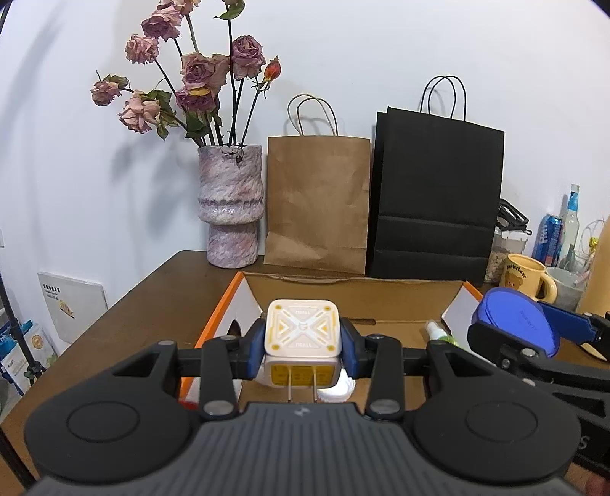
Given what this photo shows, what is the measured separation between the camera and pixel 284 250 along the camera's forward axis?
590mm

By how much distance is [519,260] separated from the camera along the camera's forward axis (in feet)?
1.588

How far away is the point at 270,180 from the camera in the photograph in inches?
22.67

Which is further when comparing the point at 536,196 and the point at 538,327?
the point at 536,196

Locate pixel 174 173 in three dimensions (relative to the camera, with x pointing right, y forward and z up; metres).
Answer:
(-0.313, 0.627, 0.197)

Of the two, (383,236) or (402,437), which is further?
(383,236)

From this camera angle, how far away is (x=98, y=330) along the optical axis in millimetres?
331

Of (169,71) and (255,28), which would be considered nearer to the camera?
(255,28)

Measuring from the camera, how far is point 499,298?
0.495 feet

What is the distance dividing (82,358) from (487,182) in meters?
0.730

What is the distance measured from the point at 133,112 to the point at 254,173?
25.6cm

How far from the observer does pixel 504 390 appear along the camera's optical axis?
0.181 feet

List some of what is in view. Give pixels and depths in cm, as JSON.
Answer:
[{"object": "open cardboard box", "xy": [358, 294], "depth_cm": 39.1}, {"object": "green spray bottle", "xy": [439, 332], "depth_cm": 33.2}, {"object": "brown paper bag", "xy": [318, 206], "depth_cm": 55.5}, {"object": "black paper bag", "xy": [435, 195], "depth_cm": 48.3}]

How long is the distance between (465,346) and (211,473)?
1.244 ft

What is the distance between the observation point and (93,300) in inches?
30.57

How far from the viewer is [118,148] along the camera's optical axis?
24.01 inches

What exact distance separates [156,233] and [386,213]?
1.867 feet

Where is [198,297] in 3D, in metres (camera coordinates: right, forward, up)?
(-0.175, 0.452, -0.072)
